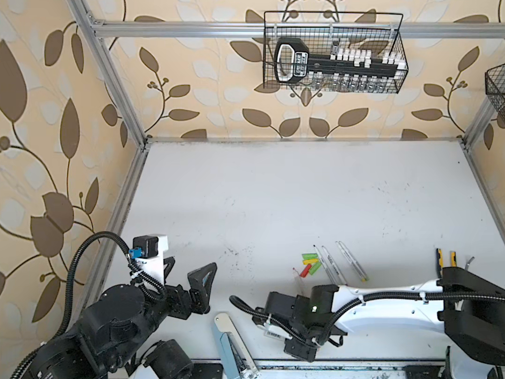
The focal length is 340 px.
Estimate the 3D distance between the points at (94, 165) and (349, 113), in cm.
82.1
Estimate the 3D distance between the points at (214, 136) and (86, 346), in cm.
89.5
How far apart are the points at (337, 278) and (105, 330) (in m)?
0.61
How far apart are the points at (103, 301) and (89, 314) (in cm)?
2.0
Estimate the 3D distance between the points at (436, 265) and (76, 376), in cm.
83.2
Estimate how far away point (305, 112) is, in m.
1.19
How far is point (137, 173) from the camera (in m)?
1.19
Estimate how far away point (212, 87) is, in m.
1.11
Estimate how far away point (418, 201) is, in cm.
107.2
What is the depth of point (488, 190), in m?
1.15
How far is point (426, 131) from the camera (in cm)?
125.5
